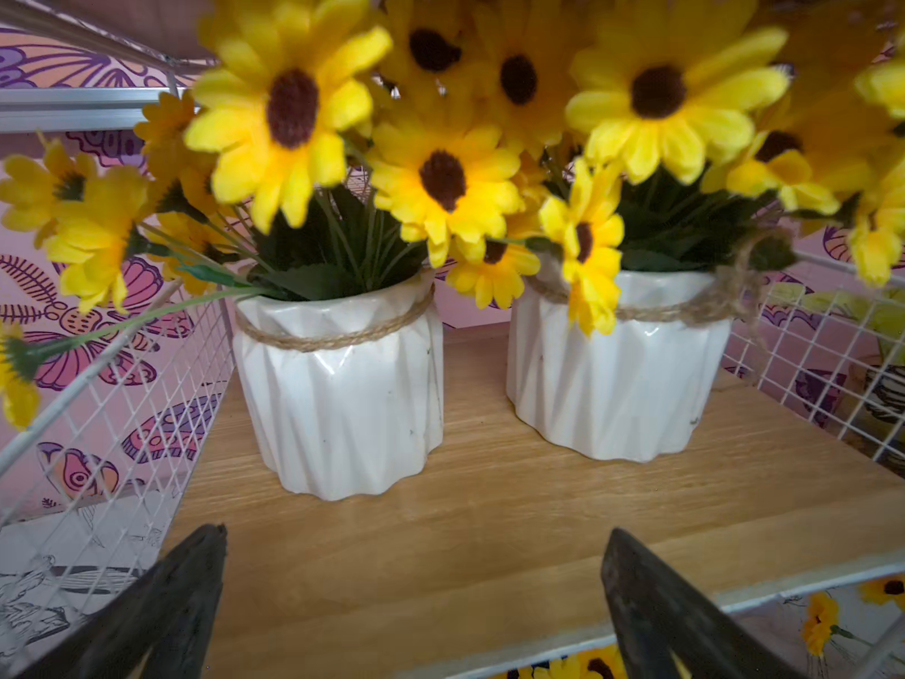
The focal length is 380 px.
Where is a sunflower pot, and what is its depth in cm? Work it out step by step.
Pixel: (347, 406)
Edge pixels: (248, 406), (442, 376)
Apparent span = √((442 − 248)² + (406 − 376)²) = 196 px
Actual span ≈ 7.8 cm
Distance from the camera = focal length × actual span ÷ apparent span = 380 × 7.8 ÷ 196 = 15.1 cm
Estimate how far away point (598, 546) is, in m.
0.136
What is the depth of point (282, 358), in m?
0.135
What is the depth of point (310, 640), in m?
0.114
